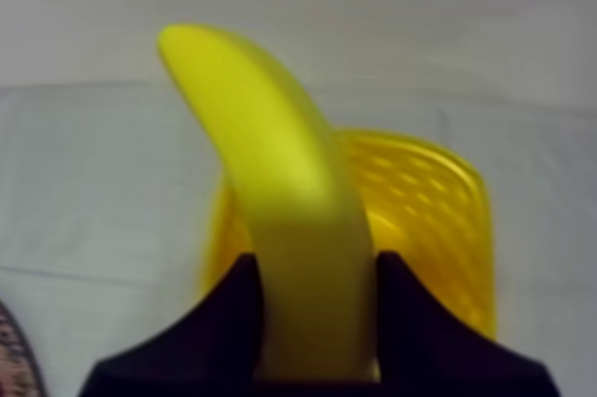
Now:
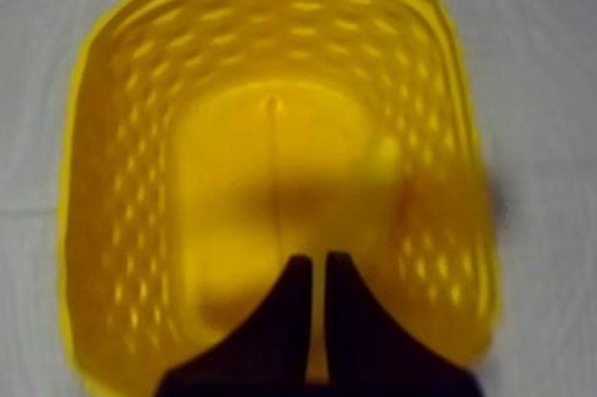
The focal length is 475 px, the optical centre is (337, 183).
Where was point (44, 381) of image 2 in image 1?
out of view
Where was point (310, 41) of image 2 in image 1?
[377, 184]
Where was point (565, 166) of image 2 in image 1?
[553, 289]
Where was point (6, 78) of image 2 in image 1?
[102, 158]
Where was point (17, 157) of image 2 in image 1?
[113, 232]
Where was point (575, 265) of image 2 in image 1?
[553, 363]
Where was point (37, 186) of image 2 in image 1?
[131, 260]
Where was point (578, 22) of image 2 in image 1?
[578, 170]
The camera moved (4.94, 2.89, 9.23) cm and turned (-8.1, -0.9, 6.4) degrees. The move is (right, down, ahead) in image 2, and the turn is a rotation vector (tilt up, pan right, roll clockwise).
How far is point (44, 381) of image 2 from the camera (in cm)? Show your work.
Match in image 1: out of view, so can't triangulate
Estimated depth ≈ 25.2 cm
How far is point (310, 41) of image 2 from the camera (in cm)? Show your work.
Match in image 1: (377, 184)
Lens distortion: small
Corrected for the turn = (377, 184) rotated by (8.1, 0.9, -6.4) degrees = (381, 112)
Shift in x = 381 − 310 = 71 px
Pixels from centre = 381 − 337 = 44 px
Depth = (focal length × move right − pixels from centre × move ahead) ÷ shift = (475 × 4.94 − 44 × 9.23) ÷ 71 = (2346.5 − 406.12) ÷ 71 = 1940.38 ÷ 71 = 27.3 cm
